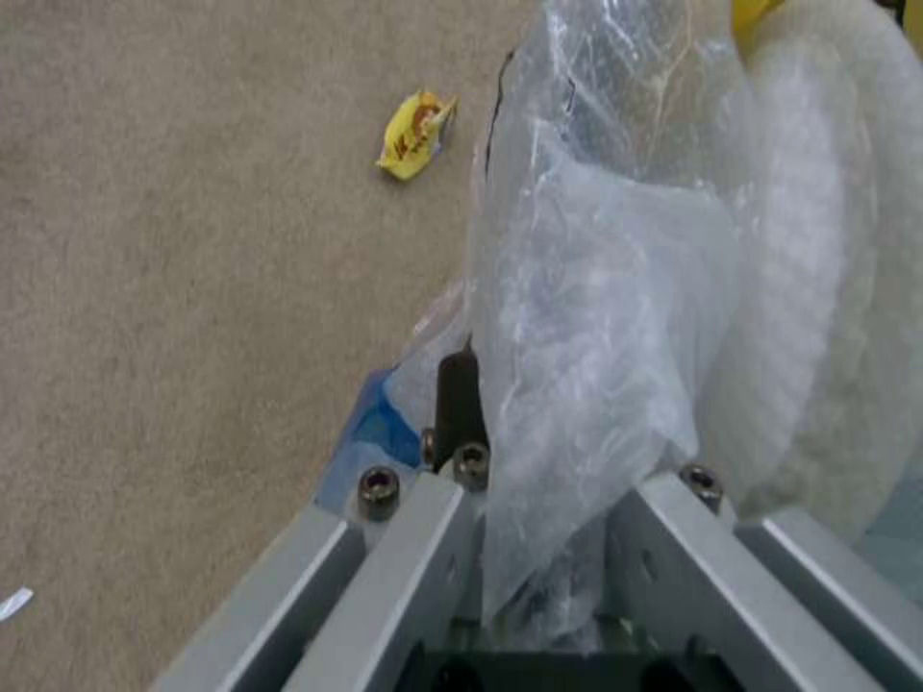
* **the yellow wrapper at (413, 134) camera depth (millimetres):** 477
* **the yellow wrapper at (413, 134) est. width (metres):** 0.057
